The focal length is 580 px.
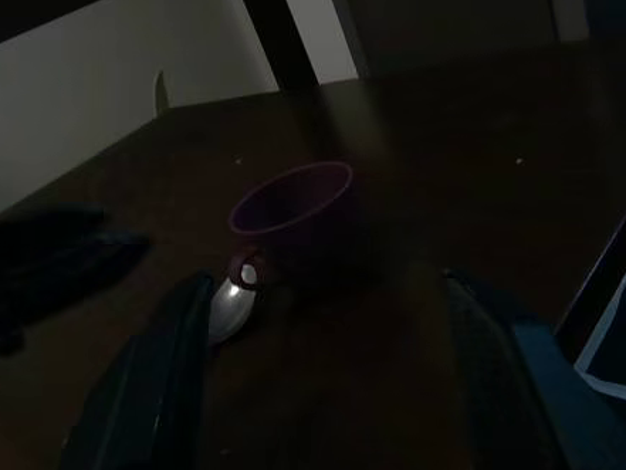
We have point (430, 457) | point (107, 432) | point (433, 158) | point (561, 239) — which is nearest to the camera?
point (107, 432)

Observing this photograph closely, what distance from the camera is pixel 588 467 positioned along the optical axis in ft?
0.223

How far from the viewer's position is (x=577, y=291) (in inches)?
12.01

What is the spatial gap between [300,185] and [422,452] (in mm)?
228

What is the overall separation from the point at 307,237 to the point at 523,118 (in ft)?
0.850

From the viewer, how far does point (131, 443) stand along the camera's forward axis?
0.222 ft

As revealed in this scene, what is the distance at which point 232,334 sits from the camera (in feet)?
1.257

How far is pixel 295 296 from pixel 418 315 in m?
0.099

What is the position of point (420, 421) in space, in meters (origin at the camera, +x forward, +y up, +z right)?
(0.270, -0.084, 0.048)

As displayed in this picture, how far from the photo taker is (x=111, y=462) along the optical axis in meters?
0.065

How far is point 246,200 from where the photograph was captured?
1.370 feet

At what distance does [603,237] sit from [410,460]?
0.172 metres

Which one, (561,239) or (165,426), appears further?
(561,239)

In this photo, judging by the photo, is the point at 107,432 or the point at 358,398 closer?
the point at 107,432

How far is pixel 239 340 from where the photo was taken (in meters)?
0.383

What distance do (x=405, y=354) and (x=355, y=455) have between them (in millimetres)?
65

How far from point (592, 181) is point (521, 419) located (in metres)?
0.350

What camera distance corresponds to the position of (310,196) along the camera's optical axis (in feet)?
1.417

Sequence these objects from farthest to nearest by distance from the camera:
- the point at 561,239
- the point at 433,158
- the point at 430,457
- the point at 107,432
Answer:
the point at 433,158
the point at 561,239
the point at 430,457
the point at 107,432

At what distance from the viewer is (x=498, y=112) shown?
54.5cm

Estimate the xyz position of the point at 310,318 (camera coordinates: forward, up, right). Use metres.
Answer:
(0.374, -0.053, -0.003)

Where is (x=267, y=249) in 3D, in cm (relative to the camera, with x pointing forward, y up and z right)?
(36.5, -0.9, -2.9)

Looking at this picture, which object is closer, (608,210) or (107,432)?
(107,432)
